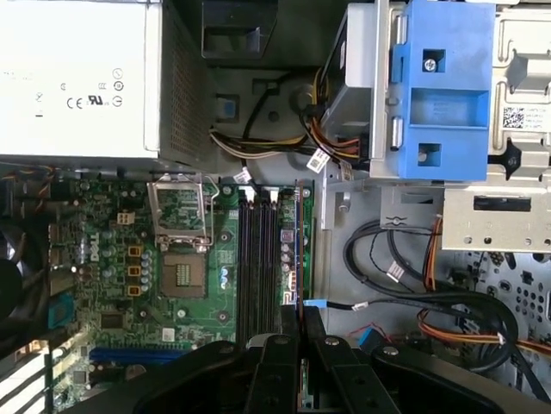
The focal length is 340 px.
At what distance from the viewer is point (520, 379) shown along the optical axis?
9.76 inches

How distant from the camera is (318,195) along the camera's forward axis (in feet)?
1.06

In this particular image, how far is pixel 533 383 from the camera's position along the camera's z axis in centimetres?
20.4

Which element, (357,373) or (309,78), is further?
(309,78)

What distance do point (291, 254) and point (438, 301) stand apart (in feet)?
0.45

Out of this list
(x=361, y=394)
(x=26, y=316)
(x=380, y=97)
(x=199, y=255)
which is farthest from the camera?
(x=199, y=255)

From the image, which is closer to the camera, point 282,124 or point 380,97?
point 380,97

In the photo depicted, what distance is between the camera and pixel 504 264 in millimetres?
272

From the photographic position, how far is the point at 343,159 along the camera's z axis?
0.29 metres

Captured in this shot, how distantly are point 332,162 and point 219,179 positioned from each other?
4.24 inches

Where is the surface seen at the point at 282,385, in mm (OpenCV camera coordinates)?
(2, 44, 85)

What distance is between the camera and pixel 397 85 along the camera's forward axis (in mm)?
165

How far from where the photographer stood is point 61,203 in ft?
0.98

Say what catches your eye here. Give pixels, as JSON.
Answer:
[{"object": "ram", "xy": [300, 250]}]

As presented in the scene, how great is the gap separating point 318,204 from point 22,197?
24.4cm

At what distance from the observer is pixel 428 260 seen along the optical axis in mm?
273

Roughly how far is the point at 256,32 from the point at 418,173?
10.6cm

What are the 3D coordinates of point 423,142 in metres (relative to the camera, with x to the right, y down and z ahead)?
(0.069, -0.032, 0.158)
